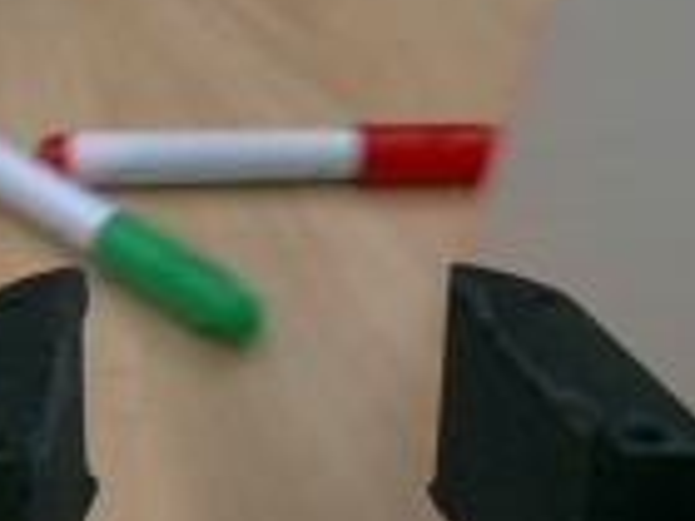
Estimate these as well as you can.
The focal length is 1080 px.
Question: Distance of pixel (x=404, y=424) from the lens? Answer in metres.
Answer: 0.266 metres or so.

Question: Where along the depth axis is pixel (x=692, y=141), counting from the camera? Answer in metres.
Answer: Depth: 0.192 metres.

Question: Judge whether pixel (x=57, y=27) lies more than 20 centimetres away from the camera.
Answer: Yes

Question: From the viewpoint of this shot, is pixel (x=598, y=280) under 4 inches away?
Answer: No

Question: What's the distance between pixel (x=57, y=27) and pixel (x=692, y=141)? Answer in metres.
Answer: About 0.223 metres apart.

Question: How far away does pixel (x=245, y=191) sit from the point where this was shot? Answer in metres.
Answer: Close to 0.310 metres.

